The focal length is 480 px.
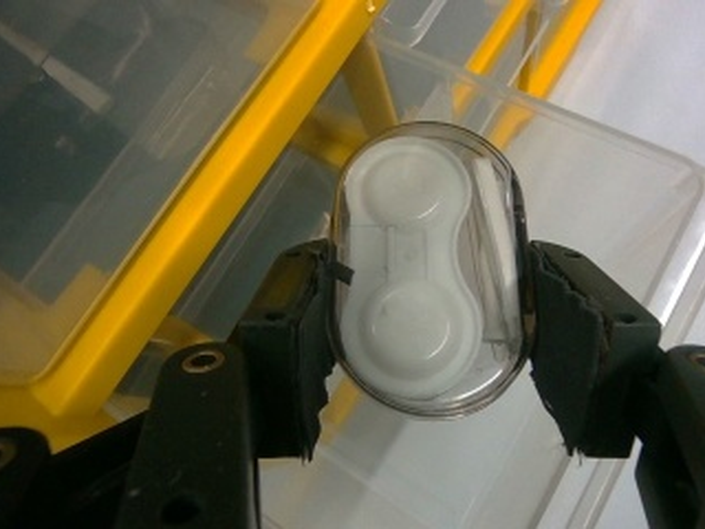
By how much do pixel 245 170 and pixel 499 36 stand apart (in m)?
0.158

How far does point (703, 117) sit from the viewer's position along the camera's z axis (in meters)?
0.295

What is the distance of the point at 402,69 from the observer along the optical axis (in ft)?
0.453

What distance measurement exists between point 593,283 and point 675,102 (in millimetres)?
304

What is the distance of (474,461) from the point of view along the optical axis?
0.270 m

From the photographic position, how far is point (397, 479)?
27.7 cm

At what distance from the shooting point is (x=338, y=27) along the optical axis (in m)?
0.116

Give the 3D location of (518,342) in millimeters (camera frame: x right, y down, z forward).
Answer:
(29, 14, 82)

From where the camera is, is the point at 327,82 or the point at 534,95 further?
the point at 534,95

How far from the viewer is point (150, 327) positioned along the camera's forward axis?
11.4cm

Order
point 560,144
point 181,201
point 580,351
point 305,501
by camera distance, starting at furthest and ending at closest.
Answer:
point 560,144, point 305,501, point 181,201, point 580,351

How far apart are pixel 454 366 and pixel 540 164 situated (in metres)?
0.276

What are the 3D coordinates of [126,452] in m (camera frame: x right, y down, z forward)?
(-0.032, 0.026, 0.069)

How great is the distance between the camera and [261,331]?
7.3cm

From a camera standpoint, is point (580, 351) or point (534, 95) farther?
point (534, 95)

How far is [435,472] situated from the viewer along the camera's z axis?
0.898 ft
